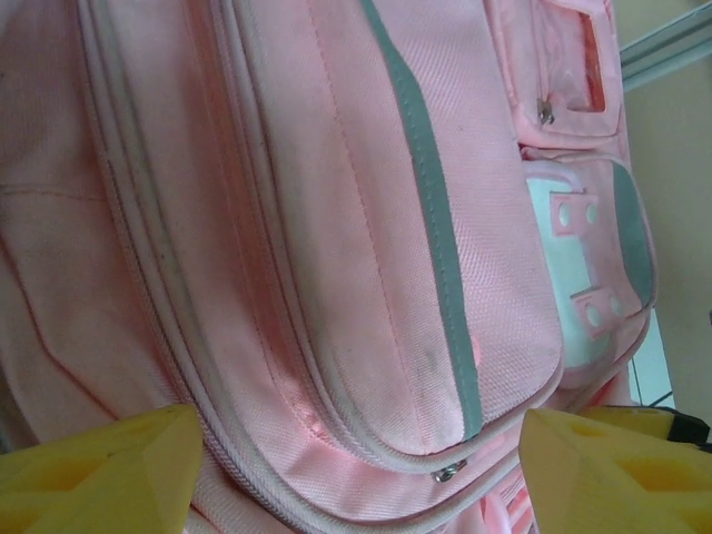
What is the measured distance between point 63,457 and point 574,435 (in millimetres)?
86

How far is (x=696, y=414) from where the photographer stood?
0.513m

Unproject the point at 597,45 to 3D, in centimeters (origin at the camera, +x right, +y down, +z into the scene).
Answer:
(16.6, -15.3, 29.6)

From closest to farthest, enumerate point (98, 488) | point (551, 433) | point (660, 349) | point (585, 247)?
1. point (98, 488)
2. point (551, 433)
3. point (585, 247)
4. point (660, 349)

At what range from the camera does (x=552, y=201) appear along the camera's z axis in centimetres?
23.9

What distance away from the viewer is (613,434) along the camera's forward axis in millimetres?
78

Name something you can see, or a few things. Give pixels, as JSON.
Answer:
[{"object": "metal zipper slider", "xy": [450, 473]}]

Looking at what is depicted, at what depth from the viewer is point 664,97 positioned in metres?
0.555

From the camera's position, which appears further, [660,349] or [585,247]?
[660,349]

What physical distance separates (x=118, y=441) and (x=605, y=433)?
85mm

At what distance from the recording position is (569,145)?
0.263 meters

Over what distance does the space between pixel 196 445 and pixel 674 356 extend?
2.004 feet

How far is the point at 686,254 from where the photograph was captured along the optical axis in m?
0.532

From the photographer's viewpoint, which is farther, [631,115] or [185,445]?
[631,115]

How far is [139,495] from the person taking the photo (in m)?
0.069

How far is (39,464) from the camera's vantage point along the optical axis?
0.223 ft

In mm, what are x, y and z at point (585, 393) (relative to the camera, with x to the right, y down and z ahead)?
(135, 72, 254)
